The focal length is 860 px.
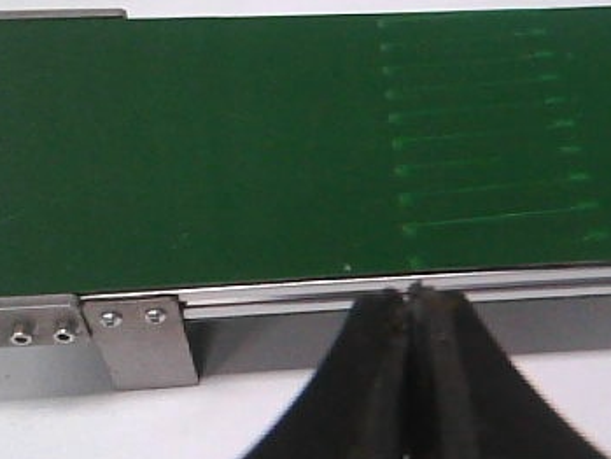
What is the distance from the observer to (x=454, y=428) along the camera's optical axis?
8.4 centimetres

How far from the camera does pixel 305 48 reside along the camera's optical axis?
40.6 cm

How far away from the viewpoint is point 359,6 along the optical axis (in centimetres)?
51.8

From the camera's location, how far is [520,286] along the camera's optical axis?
1.094 ft

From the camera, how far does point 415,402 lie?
4.31 inches

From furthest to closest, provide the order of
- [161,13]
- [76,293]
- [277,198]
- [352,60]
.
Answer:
[161,13] → [352,60] → [277,198] → [76,293]

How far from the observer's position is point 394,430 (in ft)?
0.306

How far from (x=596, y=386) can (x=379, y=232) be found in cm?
12.5

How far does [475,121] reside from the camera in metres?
0.375

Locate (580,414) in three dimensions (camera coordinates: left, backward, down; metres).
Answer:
(-0.119, -0.369, 0.080)

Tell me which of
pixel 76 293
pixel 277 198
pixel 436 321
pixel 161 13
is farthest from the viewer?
pixel 161 13

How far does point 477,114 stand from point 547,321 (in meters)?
0.103

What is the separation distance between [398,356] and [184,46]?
32.8 cm

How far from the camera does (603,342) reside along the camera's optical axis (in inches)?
15.30

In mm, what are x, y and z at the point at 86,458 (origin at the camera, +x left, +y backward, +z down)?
(87, -370, 91)

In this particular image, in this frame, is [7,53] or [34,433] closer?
[34,433]

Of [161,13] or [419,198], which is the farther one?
[161,13]

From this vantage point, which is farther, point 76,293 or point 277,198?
point 277,198

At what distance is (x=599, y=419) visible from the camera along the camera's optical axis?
1.205 feet

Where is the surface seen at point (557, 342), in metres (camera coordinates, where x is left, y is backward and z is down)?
(-0.115, -0.390, 0.052)

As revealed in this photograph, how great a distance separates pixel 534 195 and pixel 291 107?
11.5 centimetres

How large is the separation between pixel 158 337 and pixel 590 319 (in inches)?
7.68
